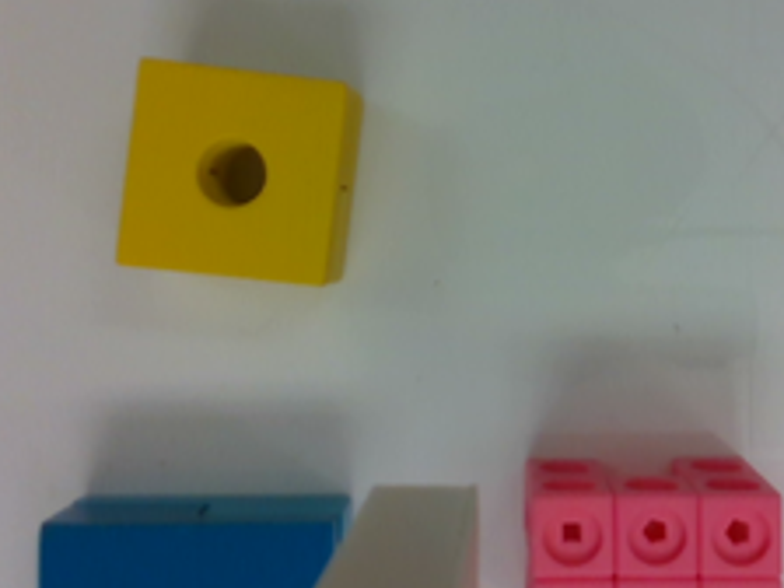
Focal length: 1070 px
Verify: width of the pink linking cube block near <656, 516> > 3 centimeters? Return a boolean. False
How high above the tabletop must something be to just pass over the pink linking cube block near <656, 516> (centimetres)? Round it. 4
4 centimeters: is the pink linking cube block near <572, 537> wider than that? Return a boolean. False
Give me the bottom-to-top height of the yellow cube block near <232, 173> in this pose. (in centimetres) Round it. 3
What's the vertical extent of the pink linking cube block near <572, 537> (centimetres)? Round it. 4
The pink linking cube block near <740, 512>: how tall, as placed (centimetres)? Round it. 4
